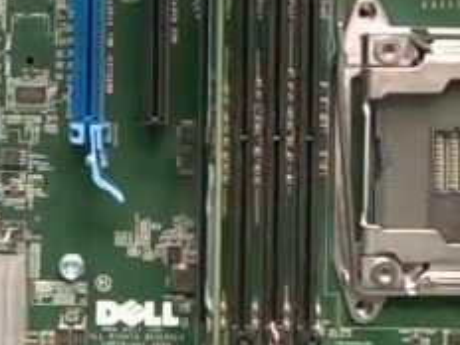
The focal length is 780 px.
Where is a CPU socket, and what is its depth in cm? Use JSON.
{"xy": [451, 114], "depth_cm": 25.0}
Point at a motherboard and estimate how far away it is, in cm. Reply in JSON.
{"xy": [266, 46], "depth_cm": 25.3}
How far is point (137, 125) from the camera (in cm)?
25.5
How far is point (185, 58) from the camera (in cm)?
25.5
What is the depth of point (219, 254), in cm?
24.5
